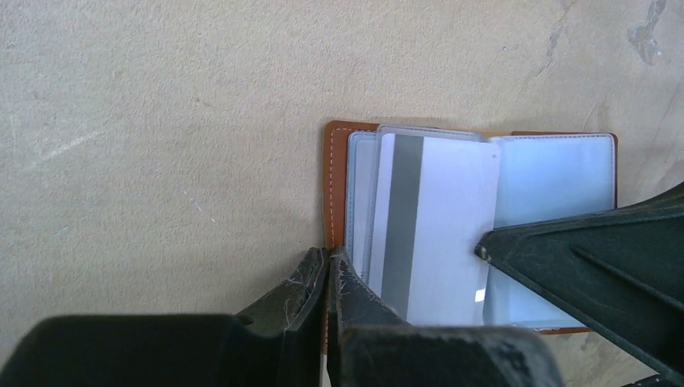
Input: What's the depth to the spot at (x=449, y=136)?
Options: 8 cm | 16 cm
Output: 16 cm
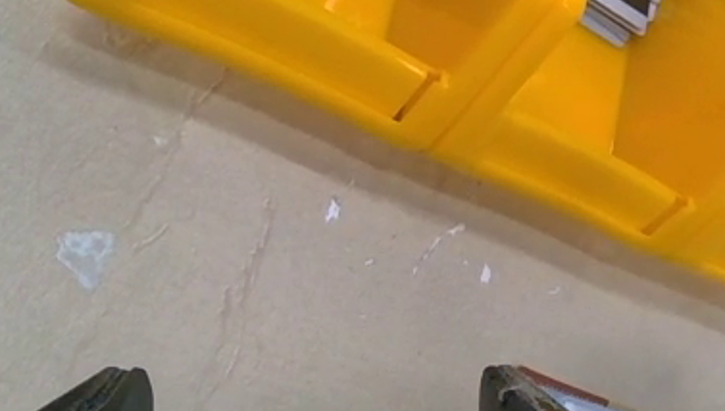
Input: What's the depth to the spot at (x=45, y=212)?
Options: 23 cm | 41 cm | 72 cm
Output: 23 cm
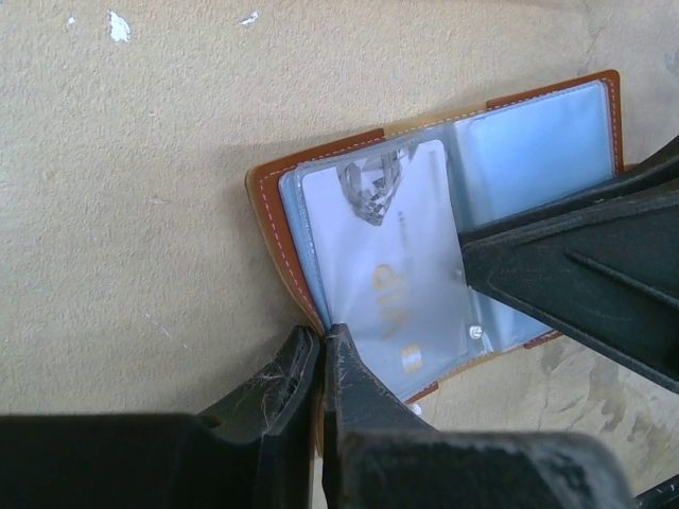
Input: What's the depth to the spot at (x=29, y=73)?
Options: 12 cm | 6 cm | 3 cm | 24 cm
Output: 12 cm
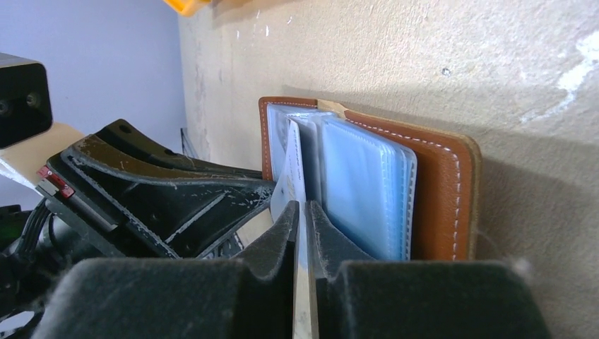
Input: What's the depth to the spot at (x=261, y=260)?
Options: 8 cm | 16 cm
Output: 8 cm
